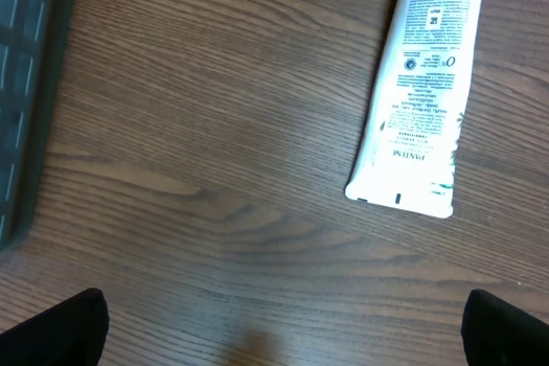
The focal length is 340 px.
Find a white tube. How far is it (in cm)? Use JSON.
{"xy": [402, 179], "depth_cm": 24.0}
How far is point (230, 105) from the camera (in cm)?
26.6
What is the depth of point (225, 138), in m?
0.268
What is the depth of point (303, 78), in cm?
26.3
